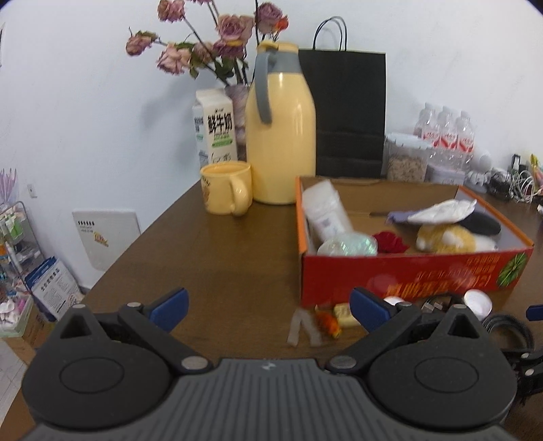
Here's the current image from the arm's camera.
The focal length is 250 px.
What is the depth value of the red box seen at 407,271? I need it in m. -> 0.218
Say how much deeper the yellow mug seen at 225,191 sits than the spot at pixel 131,252. I need it in m. -> 0.074
please estimate depth for the spot at pixel 196,279
I need it in m. -> 0.306
Which of the spot at pixel 57,196 or the spot at pixel 381,188 is the shorter distance from the camera? -> spot at pixel 381,188
Looking at this photo, would you say the spot at pixel 195,171 is nearer to the camera than the spot at pixel 310,296? Write 1 for yes and 0 for no. -> 0
Does the spot at pixel 431,139 sit beyond the 0.4 metres mark from the camera? Write 1 for yes and 0 for no. -> 1
Based on this photo, what's the distance between the red box seen at 407,271 and the yellow mug seen at 225,191? I need it in m. -> 0.322
Could you work out the distance between the spot at pixel 57,196 and the spot at pixel 196,279? I need it in m. -> 1.154
